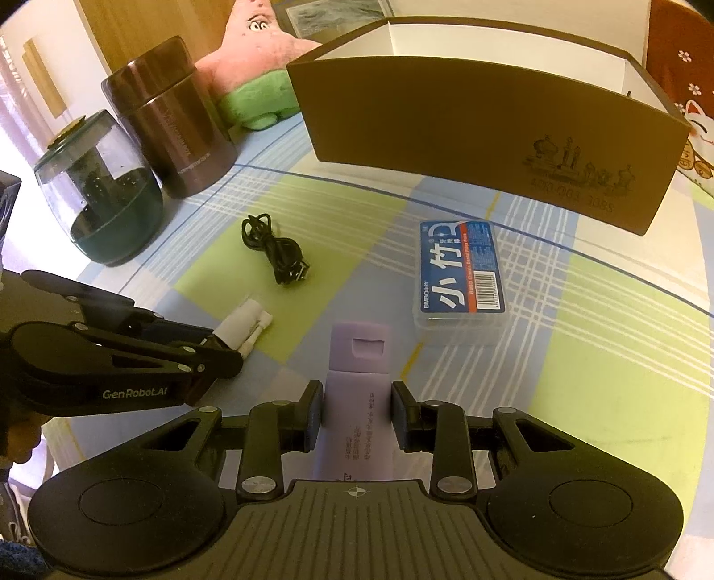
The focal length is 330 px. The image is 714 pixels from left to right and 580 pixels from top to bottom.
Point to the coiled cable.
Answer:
(277, 250)

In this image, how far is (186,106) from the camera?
281 mm

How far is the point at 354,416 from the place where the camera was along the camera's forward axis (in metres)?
0.122

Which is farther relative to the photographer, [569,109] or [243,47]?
[243,47]

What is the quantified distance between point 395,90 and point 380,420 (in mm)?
240

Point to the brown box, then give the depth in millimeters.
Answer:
(491, 134), 219 millimeters

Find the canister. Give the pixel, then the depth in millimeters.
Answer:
(174,121), 281 millimeters

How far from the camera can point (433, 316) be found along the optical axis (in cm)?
17.7

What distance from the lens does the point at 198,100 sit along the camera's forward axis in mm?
291

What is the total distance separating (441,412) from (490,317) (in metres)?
0.096

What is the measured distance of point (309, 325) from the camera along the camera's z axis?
225 millimetres

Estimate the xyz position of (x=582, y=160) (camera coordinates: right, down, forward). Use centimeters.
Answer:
(17.1, -11.2, 19.2)

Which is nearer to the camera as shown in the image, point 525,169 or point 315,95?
point 525,169

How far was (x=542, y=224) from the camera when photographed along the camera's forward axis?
23.5 centimetres

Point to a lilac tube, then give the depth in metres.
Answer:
(357, 402), 0.124 metres

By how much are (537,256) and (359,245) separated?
0.454 feet

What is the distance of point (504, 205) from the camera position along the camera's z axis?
9.95 inches

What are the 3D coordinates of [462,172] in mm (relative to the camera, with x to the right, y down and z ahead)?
(94, -119, 267)

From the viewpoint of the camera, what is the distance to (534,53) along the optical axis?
28.9cm

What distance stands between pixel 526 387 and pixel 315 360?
13.0 cm

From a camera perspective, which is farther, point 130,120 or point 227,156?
point 227,156
